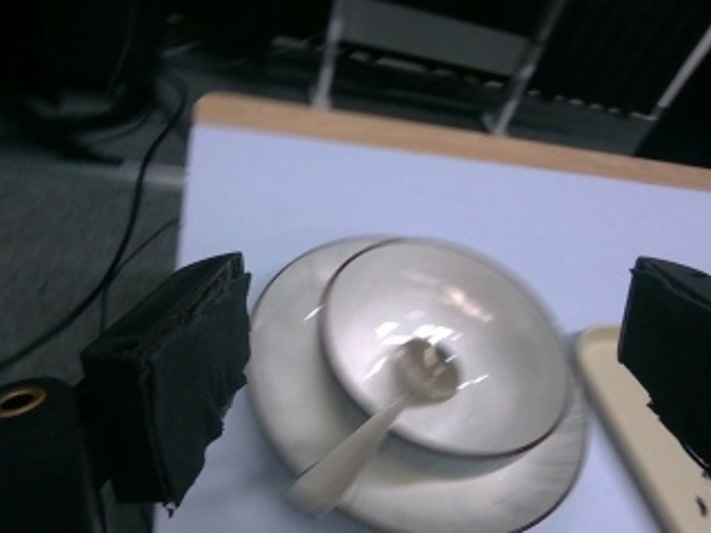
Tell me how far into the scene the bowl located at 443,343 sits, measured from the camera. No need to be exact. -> 10in
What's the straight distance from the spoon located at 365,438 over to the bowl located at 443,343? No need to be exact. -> 3in
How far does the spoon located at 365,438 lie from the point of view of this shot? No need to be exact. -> 7in
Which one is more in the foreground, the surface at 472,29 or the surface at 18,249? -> the surface at 18,249
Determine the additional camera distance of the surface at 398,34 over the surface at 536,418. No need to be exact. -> 59in
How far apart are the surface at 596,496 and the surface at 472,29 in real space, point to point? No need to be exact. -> 70in
